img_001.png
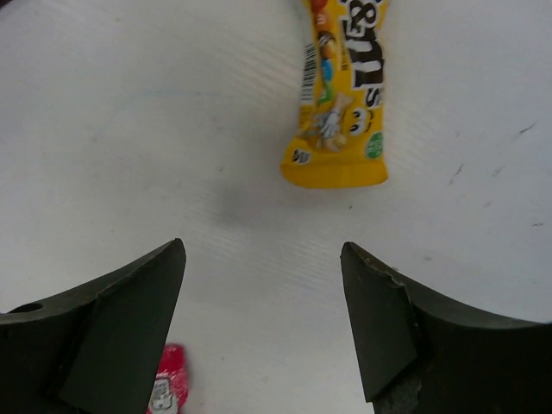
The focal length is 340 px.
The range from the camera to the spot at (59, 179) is 8.1 inches.
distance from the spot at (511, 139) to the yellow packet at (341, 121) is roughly 4.3 inches
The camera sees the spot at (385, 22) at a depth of 7.0 inches.
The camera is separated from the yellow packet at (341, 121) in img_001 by 6.4 inches.
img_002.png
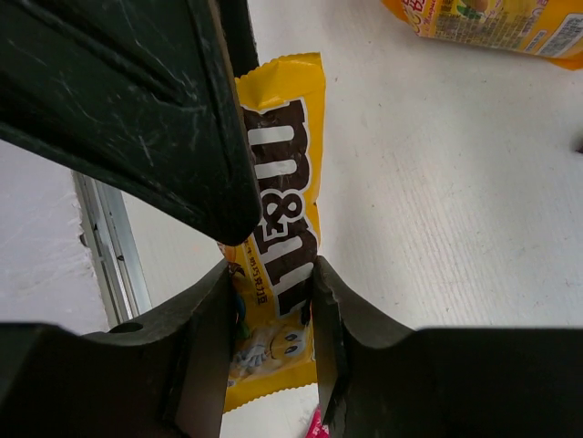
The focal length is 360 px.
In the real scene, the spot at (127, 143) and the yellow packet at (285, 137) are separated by 2.3 inches, point to point.
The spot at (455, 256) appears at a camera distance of 9.5 inches.
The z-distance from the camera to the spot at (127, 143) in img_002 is 2.9 inches.
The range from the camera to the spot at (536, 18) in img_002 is 7.2 inches.
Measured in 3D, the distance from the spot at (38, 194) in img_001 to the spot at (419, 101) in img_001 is 9.3 inches.
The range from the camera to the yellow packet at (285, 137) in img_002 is 4.8 inches.
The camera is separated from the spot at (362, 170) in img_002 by 10.1 inches.
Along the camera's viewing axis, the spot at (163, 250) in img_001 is 5.1 inches out.
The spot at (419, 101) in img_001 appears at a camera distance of 7.5 inches.
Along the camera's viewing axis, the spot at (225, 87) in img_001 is 7.5 inches out.
